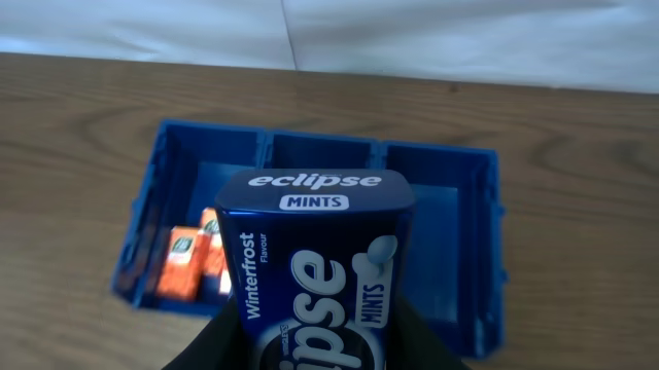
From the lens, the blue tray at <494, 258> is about 253 mm away.
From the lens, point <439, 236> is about 338 mm away.
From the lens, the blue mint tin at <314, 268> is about 63 mm away.
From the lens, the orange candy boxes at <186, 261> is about 307 mm away.
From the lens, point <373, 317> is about 67 mm away.
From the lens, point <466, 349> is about 276 mm away.
